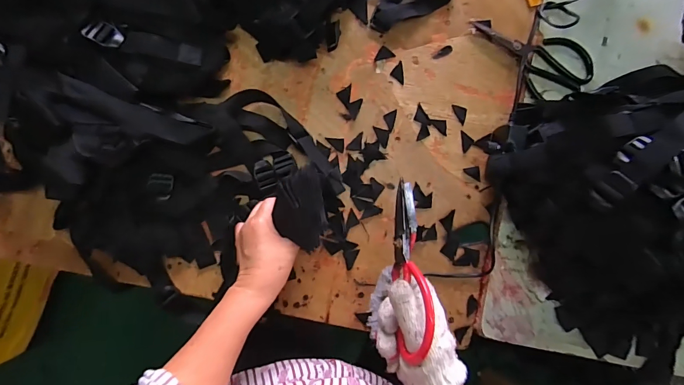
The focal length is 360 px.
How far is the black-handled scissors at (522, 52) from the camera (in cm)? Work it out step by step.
Edges: (476, 30), (588, 54)
True span across the line of sight: about 15.8 cm
Span in the image = sqrt((588 - 476)^2 + (54 - 30)^2) = 115 px
Depth = focal length * true span / span in the image = 360 * 15.8 / 115 = 49.5 cm
